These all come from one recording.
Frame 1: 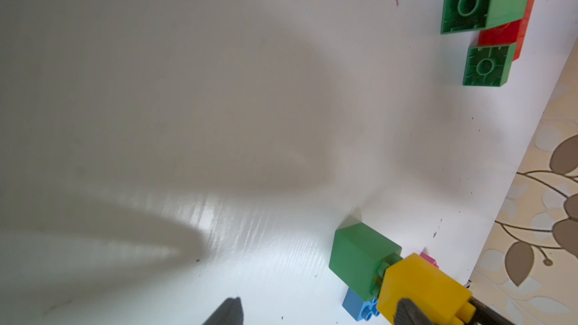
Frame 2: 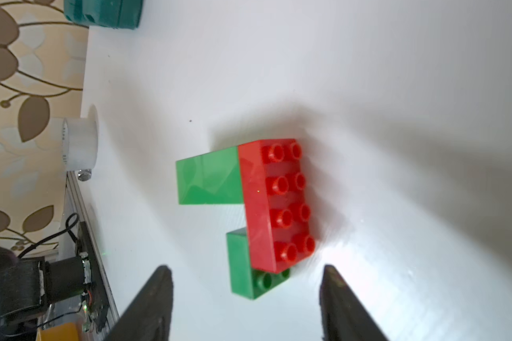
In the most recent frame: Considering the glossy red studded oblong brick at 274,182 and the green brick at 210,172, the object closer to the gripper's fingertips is the glossy red studded oblong brick.
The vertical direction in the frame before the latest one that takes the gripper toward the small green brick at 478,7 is up.
